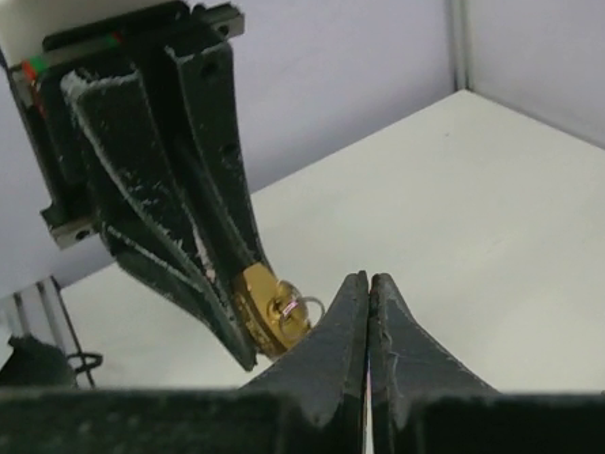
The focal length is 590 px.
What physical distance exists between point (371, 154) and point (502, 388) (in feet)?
1.478

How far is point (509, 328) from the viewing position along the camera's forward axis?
0.582 m

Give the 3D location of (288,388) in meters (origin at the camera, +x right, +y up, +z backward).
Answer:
(-0.001, -0.021, -0.079)

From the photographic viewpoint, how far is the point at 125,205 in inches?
9.00

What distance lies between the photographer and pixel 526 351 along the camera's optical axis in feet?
1.819

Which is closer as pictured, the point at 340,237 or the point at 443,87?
the point at 340,237

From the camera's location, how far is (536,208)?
0.710 m

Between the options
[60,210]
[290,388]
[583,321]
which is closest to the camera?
[290,388]

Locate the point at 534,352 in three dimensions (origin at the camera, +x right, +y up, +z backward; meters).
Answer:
(0.228, -0.123, -0.552)

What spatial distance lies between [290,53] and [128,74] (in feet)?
2.291

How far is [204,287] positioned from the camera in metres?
0.222

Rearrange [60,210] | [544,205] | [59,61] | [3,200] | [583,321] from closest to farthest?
[59,61] < [60,210] < [583,321] < [544,205] < [3,200]

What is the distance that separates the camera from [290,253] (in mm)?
756

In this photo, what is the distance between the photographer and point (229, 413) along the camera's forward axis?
3.4cm

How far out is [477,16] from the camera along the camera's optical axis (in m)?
0.917

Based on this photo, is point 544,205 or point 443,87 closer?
point 544,205

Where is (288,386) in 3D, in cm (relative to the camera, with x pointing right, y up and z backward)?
(-0.2, -2.1, -8.0)

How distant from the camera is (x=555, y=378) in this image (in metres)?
0.524

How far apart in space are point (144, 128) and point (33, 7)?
0.150 feet

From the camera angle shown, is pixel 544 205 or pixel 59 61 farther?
pixel 544 205

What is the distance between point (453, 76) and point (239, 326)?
2.952 feet

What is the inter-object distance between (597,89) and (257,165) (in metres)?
0.508

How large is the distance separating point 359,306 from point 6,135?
2.360 feet
